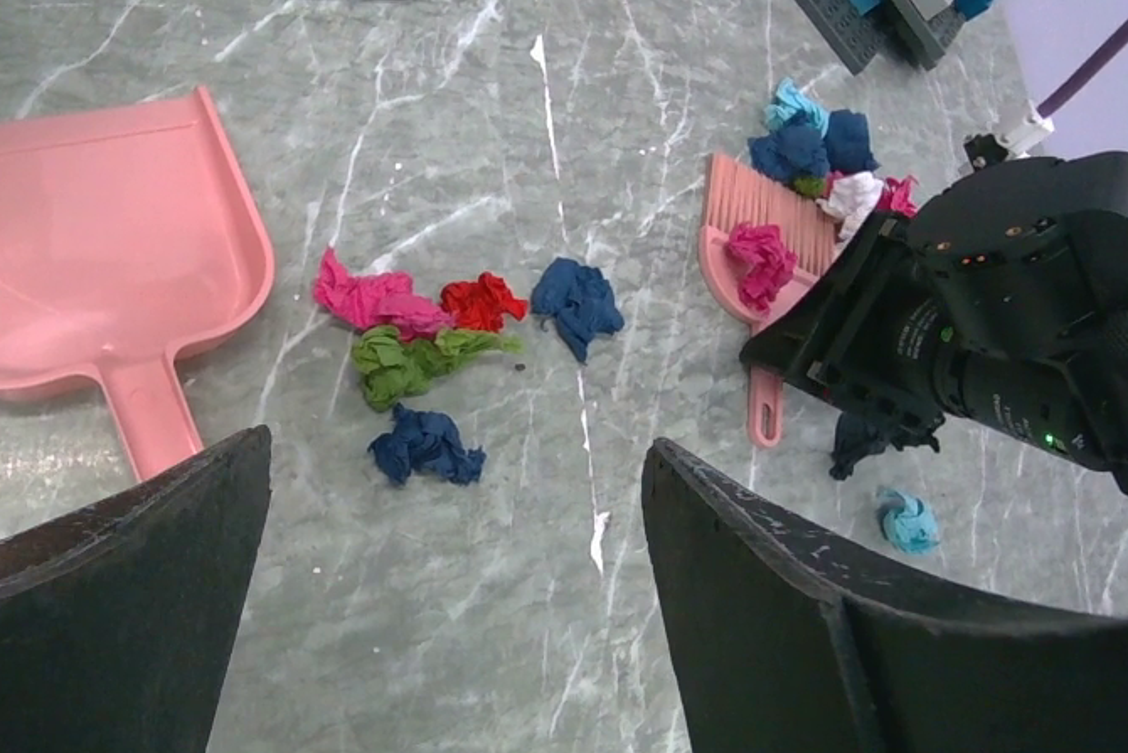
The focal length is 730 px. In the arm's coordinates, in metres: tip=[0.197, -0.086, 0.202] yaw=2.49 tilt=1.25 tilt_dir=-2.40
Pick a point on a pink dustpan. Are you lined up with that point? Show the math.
Pink dustpan: pixel (63, 238)
Where the gripper would land if lowered straight down: (267, 525)
Offset right in the picture ≈ -0.098 m
Offset up in the picture ≈ 0.113 m
Picture right, in the arm's axes = (cos(yaw), sin(yaw)) = (cos(2.49), sin(2.49)) = (-0.795, 0.606)
Picture up, in the arm's axes = (-sin(yaw), cos(yaw)) = (-0.606, -0.795)
Move = offset right × picture right + offset up × picture up = -0.098 × (-0.795, 0.606) + 0.113 × (-0.606, -0.795) = (0.009, -0.149) m
Goal = tip + move = (0.197, -0.086) + (0.009, -0.149) = (0.206, -0.235) m
Distance to move = √(0.009² + (-0.149)²) = 0.149 m
Lined up (within 0.02 m)? 0.149 ≥ 0.02, so no
